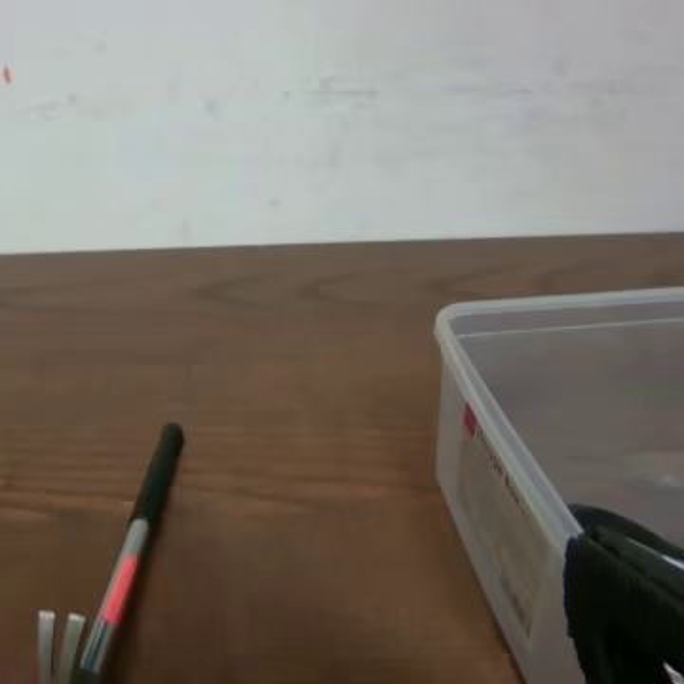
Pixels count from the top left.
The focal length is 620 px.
Distance from the claw tips to the container at x=662, y=405 is estimated at 35 centimeters.
